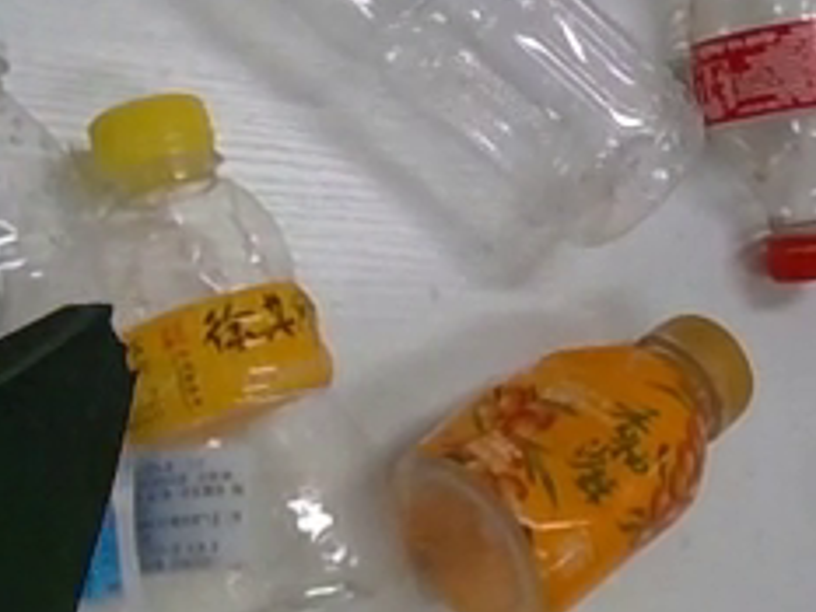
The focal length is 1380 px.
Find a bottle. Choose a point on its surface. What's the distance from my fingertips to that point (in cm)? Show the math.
Where the fingertips would meet: pixel (534, 333), depth ~ 14.9 cm
Bottle: pixel (544, 487), depth ~ 37.8 cm
Ahead = object depth - fingertip depth = 37.8 - 14.9 = 22.9 cm
Right of the fingertips ~ -0.6 cm
Down from the fingertips ~ 6.7 cm
Straight-line distance = sqrt(ahead**2 + right**2 + down**2) = sqrt(22.9**2 + (-0.6)**2 + 6.7**2) = 23.9 cm
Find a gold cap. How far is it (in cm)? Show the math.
Position in the image: (145, 145)
Opposite edges: (91, 158), (210, 128)
Size in pixels = sqrt((210 - 91)**2 + (158 - 128)**2) = 123 px
Real size ~ 3.2 cm
Distance = focal length * real size / size in pixels = 1380 * 3.2 / 123 = 35.9 cm
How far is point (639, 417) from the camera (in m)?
0.401
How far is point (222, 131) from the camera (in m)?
0.409
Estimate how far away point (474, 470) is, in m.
0.372
